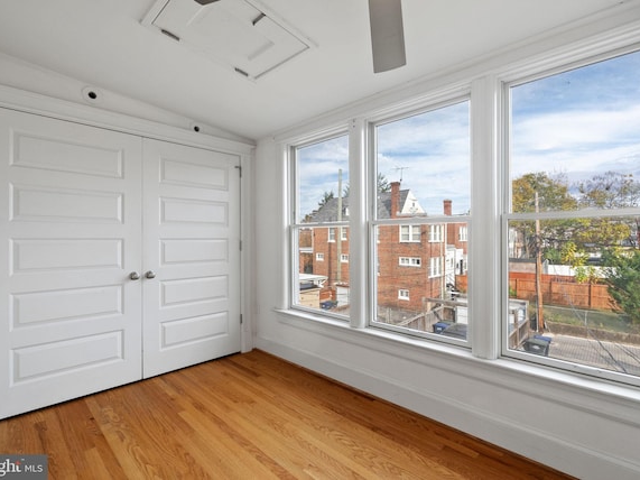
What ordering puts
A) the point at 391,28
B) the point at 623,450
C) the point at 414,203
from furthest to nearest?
1. the point at 414,203
2. the point at 623,450
3. the point at 391,28

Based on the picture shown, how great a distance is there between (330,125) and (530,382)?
2.39 meters

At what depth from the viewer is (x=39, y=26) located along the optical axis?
2.04m

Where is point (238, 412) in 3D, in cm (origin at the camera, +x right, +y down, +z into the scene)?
(-59, 124, 241)

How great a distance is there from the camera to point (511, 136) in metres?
2.01

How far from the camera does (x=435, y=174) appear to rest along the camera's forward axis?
236 centimetres

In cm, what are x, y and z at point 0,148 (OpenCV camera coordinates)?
(-217, -62, 232)

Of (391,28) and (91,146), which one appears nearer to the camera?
(391,28)

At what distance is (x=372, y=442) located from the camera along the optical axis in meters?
2.02

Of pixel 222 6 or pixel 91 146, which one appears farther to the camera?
pixel 91 146

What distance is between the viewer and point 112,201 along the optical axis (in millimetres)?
2770

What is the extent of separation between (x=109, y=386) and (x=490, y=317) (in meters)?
2.96

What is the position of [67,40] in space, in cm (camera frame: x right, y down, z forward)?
(-161, -127, 216)

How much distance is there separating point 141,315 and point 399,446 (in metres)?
2.33

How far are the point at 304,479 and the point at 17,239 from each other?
247 centimetres

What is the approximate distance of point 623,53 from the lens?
1654 mm

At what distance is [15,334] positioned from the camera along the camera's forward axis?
2.39 meters

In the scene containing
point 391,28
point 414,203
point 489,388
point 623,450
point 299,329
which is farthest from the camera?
point 299,329

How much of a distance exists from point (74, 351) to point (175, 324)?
76 cm

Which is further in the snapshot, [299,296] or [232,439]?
[299,296]

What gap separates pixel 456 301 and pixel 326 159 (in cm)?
172

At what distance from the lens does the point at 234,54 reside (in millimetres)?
2203

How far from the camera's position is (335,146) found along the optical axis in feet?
10.1
